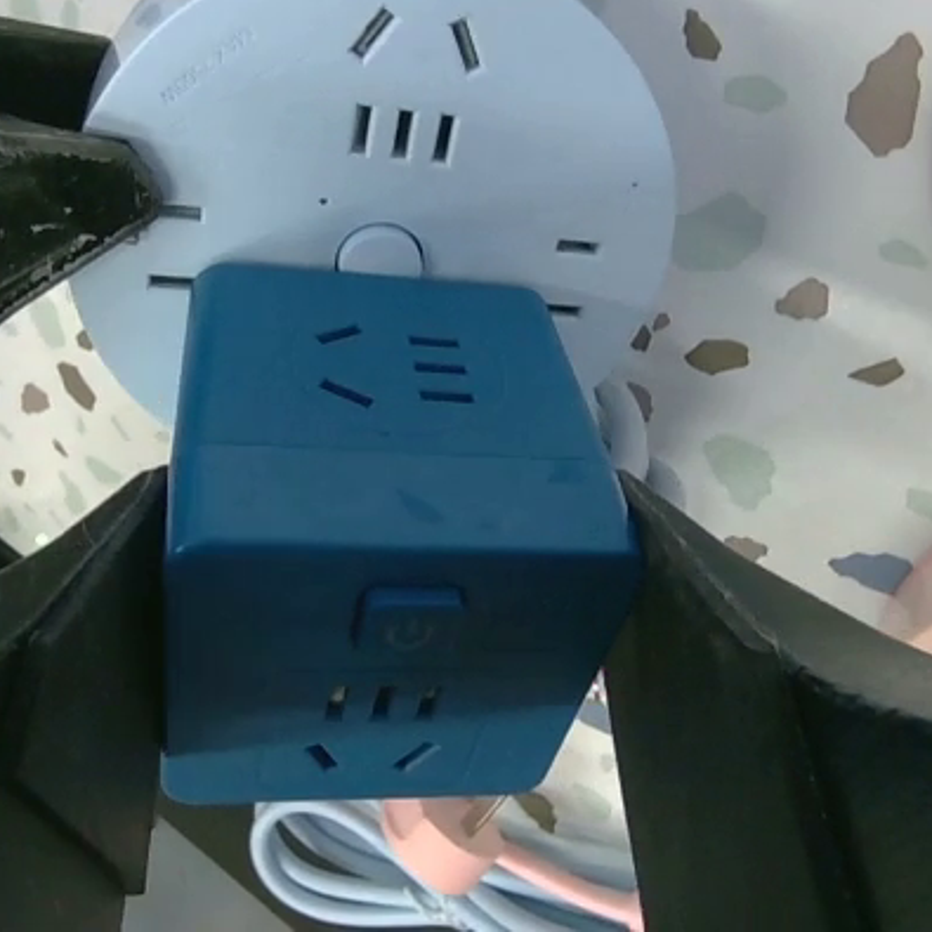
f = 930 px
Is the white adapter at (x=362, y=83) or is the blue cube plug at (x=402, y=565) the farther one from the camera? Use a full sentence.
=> Of the white adapter at (x=362, y=83) and the blue cube plug at (x=402, y=565), the more distant from the viewpoint is the white adapter.
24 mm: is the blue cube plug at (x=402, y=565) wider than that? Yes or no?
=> yes
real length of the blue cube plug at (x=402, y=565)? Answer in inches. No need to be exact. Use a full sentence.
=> The span of the blue cube plug at (x=402, y=565) along its longest direction is 3 in.
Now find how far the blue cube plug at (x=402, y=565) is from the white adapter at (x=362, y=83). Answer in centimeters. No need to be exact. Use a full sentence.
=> Measured in 3D, the distance from the white adapter at (x=362, y=83) to the blue cube plug at (x=402, y=565) is 7 cm.
